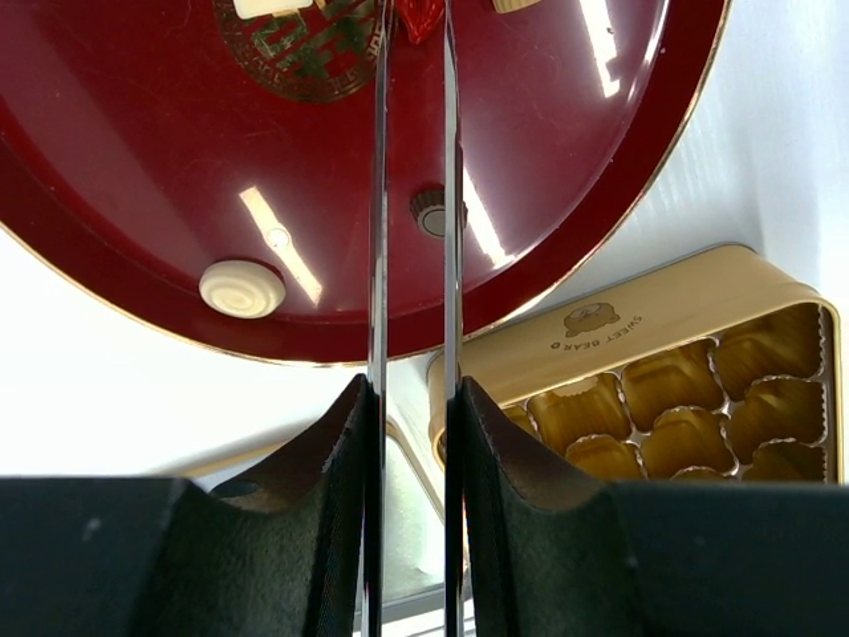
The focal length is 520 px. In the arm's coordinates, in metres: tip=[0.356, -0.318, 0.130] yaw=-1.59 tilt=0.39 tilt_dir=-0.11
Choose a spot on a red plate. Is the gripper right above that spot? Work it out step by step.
Red plate: at (154, 113)
Going straight down, the gripper lands at: (407, 250)
Error right in the image ≈ -0.104 m
Error up in the image ≈ 0.062 m
Image right, in the arm's axes = (cos(yaw), sin(yaw)) = (cos(-1.59), sin(-1.59)) = (-0.019, -1.000)
Image up, in the arm's axes = (-sin(yaw), cos(yaw)) = (1.000, -0.019)
Move = error right × image right + error up × image up = -0.104 × (-0.019, -1.000) + 0.062 × (1.000, -0.019) = (0.064, 0.103) m
New position = tip + move = (0.356, -0.318) + (0.064, 0.103) = (0.420, -0.215) m
Length of the move = √(0.064² + 0.103²) = 0.121 m
Lined up (within 0.02 m)? 0.121 ≥ 0.02, so no
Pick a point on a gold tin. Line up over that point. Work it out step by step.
Gold tin: at (694, 370)
Going straight down, the gripper lands at: (407, 250)
Error right in the image ≈ 0.138 m
Error up in the image ≈ -0.052 m
Image right, in the arm's axes = (cos(yaw), sin(yaw)) = (cos(-1.59), sin(-1.59)) = (-0.019, -1.000)
Image up, in the arm's axes = (-sin(yaw), cos(yaw)) = (1.000, -0.019)
Move = error right × image right + error up × image up = 0.138 × (-0.019, -1.000) + (-0.052) × (1.000, -0.019) = (-0.055, -0.137) m
New position = tip + move = (0.356, -0.318) + (-0.055, -0.137) = (0.301, -0.455) m
Length of the move = √((-0.055)² + (-0.137)²) = 0.148 m
Lined up before the move (within 0.02 m)? 0.148 ≥ 0.02, so no
